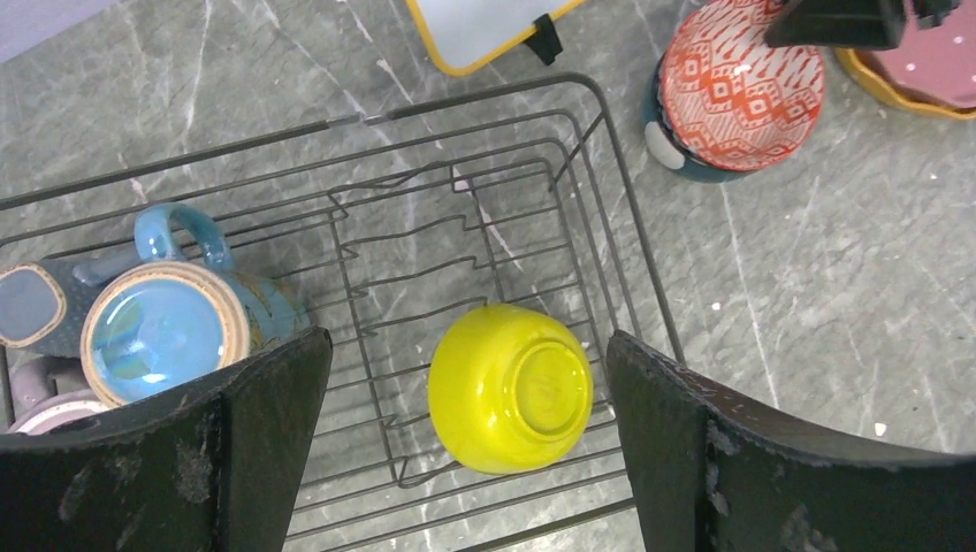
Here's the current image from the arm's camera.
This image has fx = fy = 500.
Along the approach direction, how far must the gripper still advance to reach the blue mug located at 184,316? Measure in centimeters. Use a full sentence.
Along the tool axis, the blue mug located at 184,316 sits beyond the tool tip by 5.9 cm.
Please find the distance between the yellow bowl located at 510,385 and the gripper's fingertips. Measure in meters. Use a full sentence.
The distance from the fingertips to the yellow bowl located at 510,385 is 0.139 m.
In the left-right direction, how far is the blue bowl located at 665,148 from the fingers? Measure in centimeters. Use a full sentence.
With respect to the gripper tips, the lateral displacement of the blue bowl located at 665,148 is 13.5 cm to the right.
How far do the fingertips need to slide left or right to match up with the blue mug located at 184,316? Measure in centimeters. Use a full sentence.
For the fingers to line up with the blue mug located at 184,316, the hand should shift 14.6 cm to the left.
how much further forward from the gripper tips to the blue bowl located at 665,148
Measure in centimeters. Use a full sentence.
Projected onto the approach axis, the distance from the fingertips to the blue bowl located at 665,148 comes to 22.5 cm.
